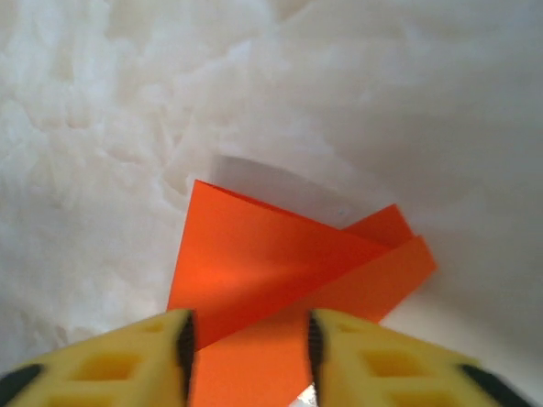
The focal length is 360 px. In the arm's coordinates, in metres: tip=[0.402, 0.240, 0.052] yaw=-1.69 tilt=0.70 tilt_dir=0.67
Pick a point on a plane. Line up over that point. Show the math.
Plane: at (268, 252)
Where the gripper would land: (278, 311)
Error right in the picture ≈ -0.007 m
Error up in the picture ≈ 0.016 m
Picture right, in the arm's axes = (cos(yaw), sin(yaw)) = (cos(-1.69), sin(-1.69)) = (-0.119, -0.993)
Picture up, in the arm's axes = (-sin(yaw), cos(yaw)) = (0.993, -0.119)
Move = error right × picture right + error up × picture up = -0.007 × (-0.119, -0.993) + 0.016 × (0.993, -0.119) = (0.017, 0.005) m
Goal = tip + move = (0.402, 0.240) + (0.017, 0.005) = (0.419, 0.245) m
Length of the move = √(0.017² + 0.005²) = 0.018 m
Already lined up (within 0.02 m)? 0.018 < 0.02, so yes
